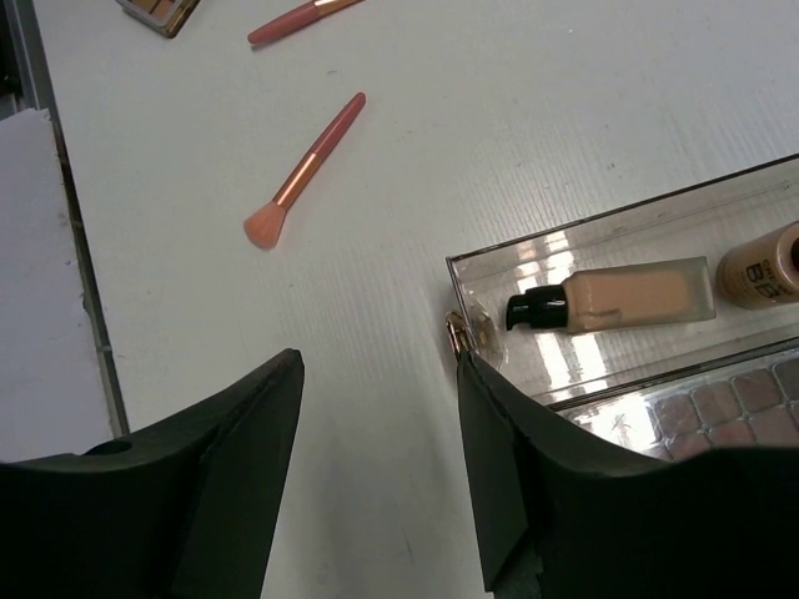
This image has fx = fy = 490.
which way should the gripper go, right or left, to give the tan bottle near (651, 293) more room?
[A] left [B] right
[A] left
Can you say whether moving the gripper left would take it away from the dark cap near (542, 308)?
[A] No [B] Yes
[B] Yes
